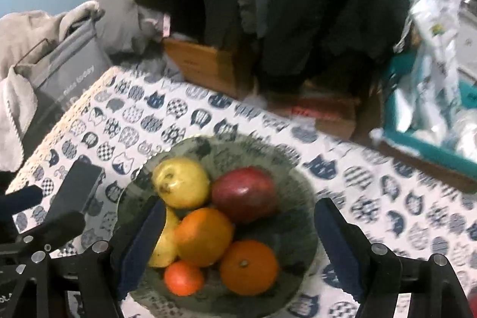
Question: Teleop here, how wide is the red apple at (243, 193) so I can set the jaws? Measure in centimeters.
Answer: 7.0 cm

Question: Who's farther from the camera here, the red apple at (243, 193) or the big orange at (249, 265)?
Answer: the red apple

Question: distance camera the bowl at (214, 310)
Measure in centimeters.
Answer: 22.1 cm

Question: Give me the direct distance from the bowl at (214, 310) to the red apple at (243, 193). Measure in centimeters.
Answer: 14.9 cm

